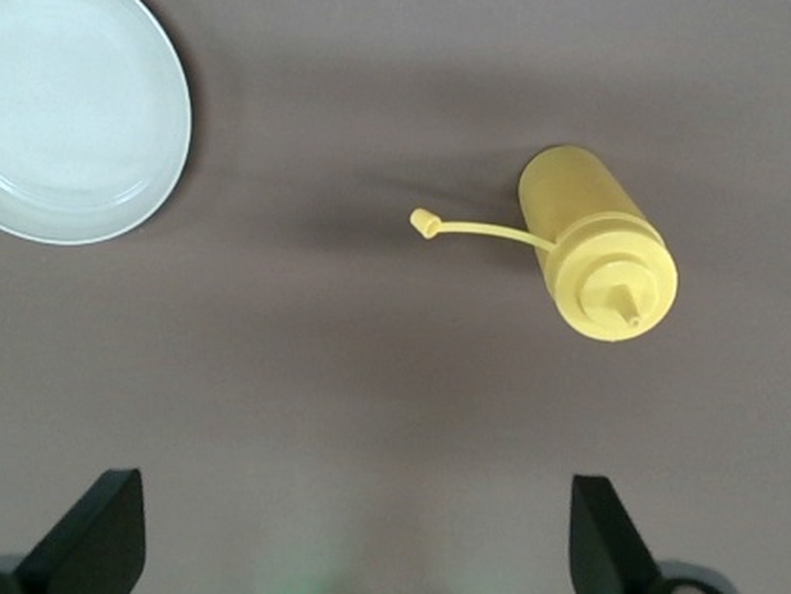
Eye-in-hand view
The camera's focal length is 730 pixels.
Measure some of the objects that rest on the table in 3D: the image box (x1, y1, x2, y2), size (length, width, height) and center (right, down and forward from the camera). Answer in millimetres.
1. yellow squeeze bottle: [411, 145, 678, 341], [125, 58, 192], [79, -31, 426] mm

